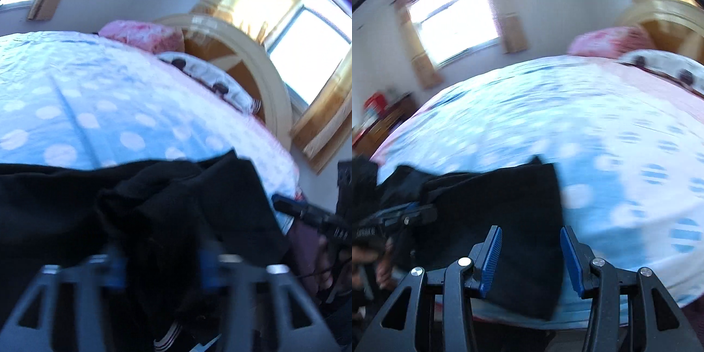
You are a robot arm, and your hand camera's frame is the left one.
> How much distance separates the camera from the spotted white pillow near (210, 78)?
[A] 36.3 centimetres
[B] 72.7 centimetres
B
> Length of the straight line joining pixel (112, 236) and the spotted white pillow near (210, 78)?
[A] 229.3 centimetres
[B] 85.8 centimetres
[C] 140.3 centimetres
B
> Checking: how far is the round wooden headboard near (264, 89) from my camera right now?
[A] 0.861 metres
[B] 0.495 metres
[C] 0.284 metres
A
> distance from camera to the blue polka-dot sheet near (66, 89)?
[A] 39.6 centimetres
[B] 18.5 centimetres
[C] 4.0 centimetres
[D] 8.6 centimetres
B
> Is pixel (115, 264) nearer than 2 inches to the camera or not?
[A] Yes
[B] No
B
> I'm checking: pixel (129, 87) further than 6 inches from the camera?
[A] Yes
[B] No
A
